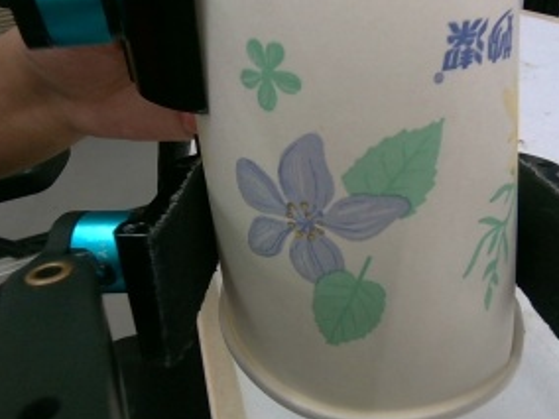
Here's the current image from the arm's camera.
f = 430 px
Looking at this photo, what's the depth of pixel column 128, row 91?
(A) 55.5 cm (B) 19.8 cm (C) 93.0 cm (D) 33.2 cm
B
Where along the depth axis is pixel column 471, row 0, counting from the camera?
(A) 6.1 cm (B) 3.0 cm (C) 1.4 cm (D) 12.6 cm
A
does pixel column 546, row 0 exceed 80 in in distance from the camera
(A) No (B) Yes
A
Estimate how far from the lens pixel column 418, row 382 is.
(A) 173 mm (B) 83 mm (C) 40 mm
B
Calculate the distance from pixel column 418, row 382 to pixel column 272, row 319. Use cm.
3.2 cm
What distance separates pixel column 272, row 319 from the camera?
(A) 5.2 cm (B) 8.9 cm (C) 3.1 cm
B
